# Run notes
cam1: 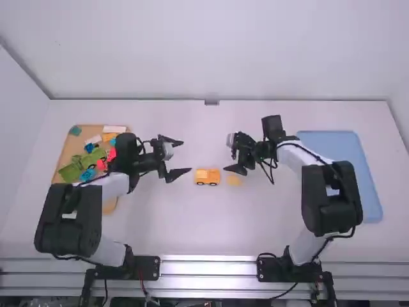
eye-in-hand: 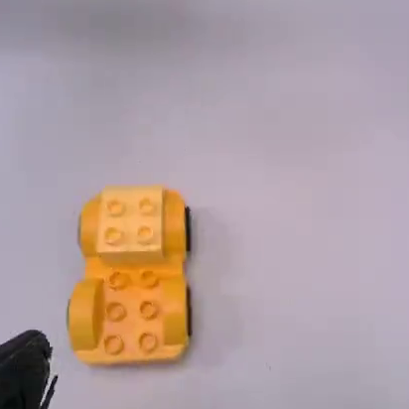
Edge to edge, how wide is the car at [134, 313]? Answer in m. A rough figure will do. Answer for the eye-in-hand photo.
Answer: 0.05
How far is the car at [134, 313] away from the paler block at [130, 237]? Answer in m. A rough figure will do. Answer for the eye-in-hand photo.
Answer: 0.04
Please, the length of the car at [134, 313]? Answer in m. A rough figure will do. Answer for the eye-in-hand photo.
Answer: 0.09
